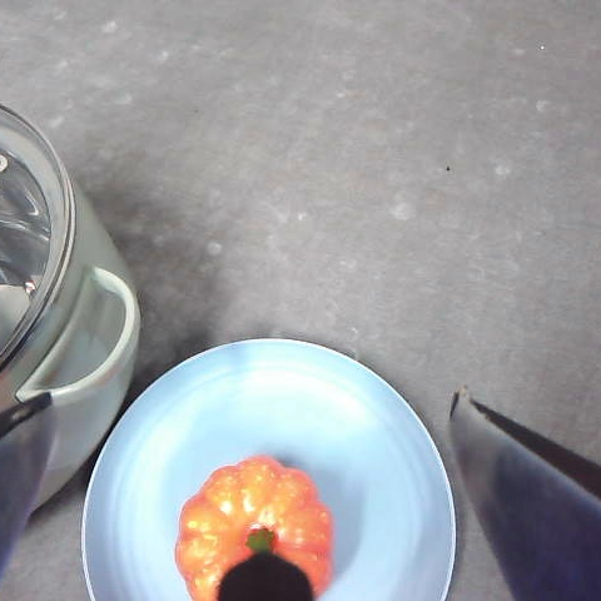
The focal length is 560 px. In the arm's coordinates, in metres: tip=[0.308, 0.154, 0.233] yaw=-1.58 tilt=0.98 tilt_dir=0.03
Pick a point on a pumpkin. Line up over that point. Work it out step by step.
Pumpkin: at (253, 506)
Where the gripper would land: (270, 547)
Offset right in the image ≈ -0.007 m
Offset up in the image ≈ 0.019 m
Image right, in the arm's axes = (cos(yaw), sin(yaw)) = (cos(-1.58), sin(-1.58)) = (-0.009, -1.000)
Image up, in the arm's axes = (-sin(yaw), cos(yaw)) = (1.000, -0.009)
Move = offset right × image right + offset up × image up = -0.007 × (-0.009, -1.000) + 0.019 × (1.000, -0.009) = (0.019, 0.007) m
New position = tip + move = (0.308, 0.154) + (0.019, 0.007) = (0.327, 0.161) m
Length of the move = √(0.019² + 0.007²) = 0.02025 m
Already lined up (within 0.02 m)? 0.02025 ≥ 0.02, so no
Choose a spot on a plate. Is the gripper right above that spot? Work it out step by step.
Plate: at (258, 401)
Where the gripper would land: (270, 547)
Offset right in the image ≈ -0.008 m
Offset up in the image ≈ 0.096 m
Image right, in the arm's axes = (cos(yaw), sin(yaw)) = (cos(-1.58), sin(-1.58)) = (-0.009, -1.000)
Image up, in the arm's axes = (-sin(yaw), cos(yaw)) = (1.000, -0.009)
Move = offset right × image right + offset up × image up = -0.008 × (-0.009, -1.000) + 0.096 × (1.000, -0.009) = (0.096, 0.007) m
New position = tip + move = (0.308, 0.154) + (0.096, 0.007) = (0.404, 0.161) m
Length of the move = √(0.096² + 0.007²) = 0.096 m
Lined up (within 0.02 m)? 0.096 ≥ 0.02, so no
